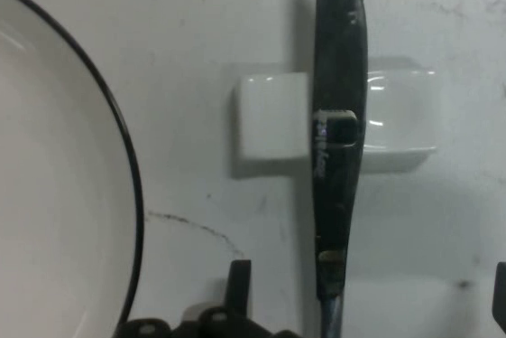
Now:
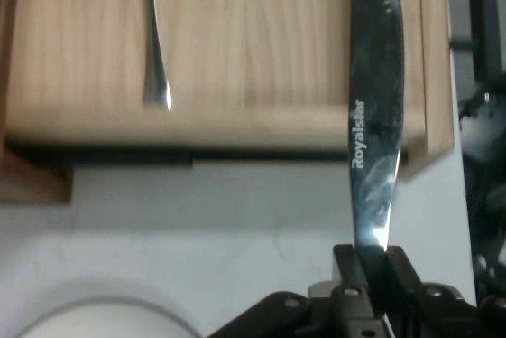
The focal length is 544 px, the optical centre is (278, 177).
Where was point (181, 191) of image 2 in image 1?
out of view
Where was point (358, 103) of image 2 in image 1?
moved
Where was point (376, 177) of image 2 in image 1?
moved
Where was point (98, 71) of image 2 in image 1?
out of view
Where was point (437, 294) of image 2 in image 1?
on the gripper
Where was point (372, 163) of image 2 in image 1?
moved
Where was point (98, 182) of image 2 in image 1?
out of view
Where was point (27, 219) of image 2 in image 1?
out of view
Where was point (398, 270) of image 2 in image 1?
on the gripper
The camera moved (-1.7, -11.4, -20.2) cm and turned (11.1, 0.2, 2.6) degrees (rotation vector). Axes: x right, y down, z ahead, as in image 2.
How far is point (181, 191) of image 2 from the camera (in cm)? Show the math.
Same point in image 1: out of view, so can't triangulate
Depth by eye ≈ 43.0 cm
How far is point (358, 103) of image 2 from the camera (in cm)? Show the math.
Same point in image 1: it moved, so can't triangulate
Depth by eye ≈ 17.5 cm
